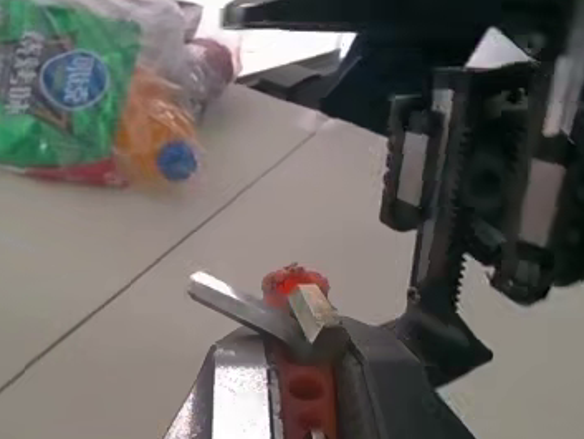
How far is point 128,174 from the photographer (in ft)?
1.613

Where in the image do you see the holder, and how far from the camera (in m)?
(298, 388), 0.082 m

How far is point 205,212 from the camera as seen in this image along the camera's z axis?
49.6cm

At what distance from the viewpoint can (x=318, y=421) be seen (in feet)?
0.257

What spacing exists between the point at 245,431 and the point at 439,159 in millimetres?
120

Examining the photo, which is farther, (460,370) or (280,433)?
(460,370)

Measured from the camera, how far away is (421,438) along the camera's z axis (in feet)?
0.218

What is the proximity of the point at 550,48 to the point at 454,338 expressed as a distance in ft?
0.239

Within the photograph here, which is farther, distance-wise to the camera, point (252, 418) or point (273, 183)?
point (273, 183)

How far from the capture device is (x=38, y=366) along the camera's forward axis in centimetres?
31.8

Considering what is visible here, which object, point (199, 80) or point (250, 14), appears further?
point (199, 80)

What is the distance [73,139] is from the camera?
1.593 feet

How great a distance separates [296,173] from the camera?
1.967 feet

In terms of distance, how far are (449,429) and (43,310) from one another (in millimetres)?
329

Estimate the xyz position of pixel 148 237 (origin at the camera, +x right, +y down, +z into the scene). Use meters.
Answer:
(-0.101, 0.013, 0.449)

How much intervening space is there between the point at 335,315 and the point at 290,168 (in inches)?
20.49

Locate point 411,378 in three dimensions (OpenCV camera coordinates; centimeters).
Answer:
(1.4, 1.8, 7.5)

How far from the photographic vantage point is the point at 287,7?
12.8 centimetres
